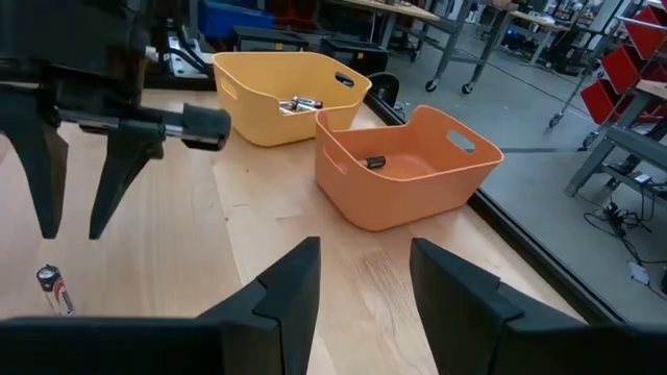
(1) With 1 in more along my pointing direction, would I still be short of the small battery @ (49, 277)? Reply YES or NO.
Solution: YES
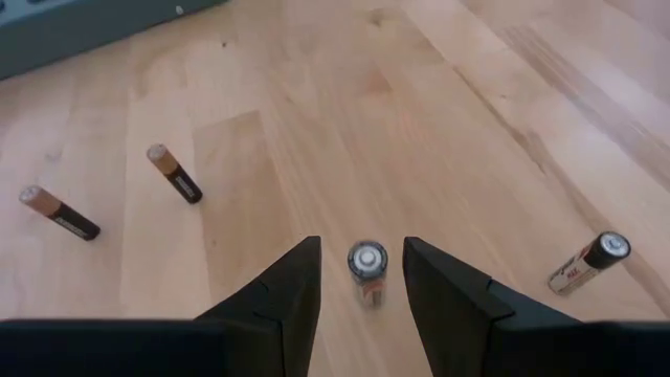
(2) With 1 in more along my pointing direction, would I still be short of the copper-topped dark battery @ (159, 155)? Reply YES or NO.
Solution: YES
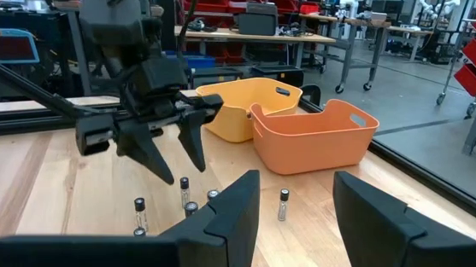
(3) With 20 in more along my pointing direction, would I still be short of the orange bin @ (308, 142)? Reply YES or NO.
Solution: NO
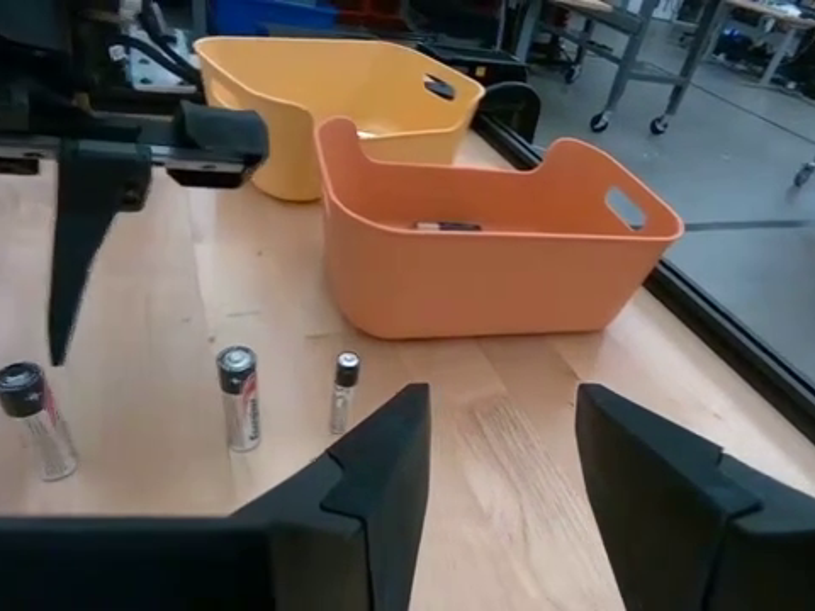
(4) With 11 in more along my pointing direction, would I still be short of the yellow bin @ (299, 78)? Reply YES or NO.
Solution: YES
